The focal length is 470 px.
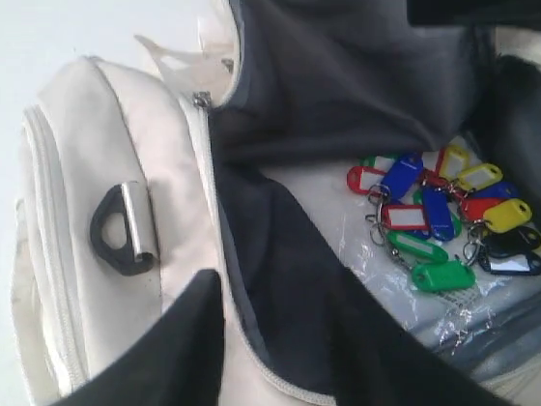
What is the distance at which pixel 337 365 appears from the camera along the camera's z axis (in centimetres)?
10.5

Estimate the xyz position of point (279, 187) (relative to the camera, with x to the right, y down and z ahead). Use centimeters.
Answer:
(0.6, -1.1, 31.7)

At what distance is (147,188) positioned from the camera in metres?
0.253

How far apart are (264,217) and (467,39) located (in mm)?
208

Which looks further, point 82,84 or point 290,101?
point 290,101

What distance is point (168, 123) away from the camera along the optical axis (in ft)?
0.853

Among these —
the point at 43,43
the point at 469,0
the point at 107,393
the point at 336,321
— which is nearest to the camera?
the point at 107,393

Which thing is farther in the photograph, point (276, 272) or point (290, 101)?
point (290, 101)

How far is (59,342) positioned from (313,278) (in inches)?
5.34

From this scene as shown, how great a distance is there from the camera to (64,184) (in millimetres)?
242

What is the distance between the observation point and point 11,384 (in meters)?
0.358

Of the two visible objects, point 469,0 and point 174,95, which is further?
point 174,95

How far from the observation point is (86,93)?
10.41 inches

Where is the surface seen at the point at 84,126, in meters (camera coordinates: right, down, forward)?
(-0.101, -0.042, 0.257)

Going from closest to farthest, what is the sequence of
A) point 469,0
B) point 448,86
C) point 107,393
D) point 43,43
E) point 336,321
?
point 107,393
point 336,321
point 469,0
point 448,86
point 43,43

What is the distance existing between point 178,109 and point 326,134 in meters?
0.137

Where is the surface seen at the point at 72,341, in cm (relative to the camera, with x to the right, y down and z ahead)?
(-8.8, 6.1, 21.7)

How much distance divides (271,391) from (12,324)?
263 mm

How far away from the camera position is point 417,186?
39.2cm

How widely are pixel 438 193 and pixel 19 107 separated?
394 mm

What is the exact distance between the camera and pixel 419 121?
37.2 centimetres

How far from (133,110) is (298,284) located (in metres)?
0.136

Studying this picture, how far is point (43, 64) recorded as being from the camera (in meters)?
0.482
